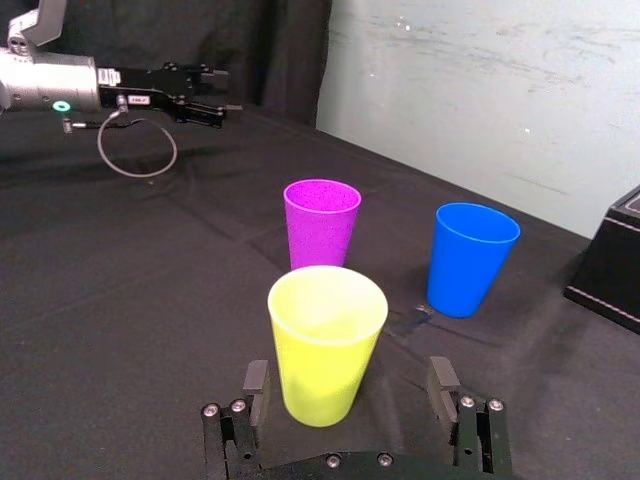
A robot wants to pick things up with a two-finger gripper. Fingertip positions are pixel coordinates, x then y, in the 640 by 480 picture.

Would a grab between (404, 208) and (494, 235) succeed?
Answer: No

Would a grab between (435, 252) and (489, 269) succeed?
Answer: No

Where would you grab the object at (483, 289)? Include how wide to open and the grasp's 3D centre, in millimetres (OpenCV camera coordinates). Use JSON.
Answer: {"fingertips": [[416, 237], [521, 269]], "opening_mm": 85, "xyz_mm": [117, 5, 321]}

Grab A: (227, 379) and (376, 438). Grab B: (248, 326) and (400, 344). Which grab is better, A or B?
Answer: B

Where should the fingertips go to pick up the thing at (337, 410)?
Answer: [[251, 329], [397, 347]]

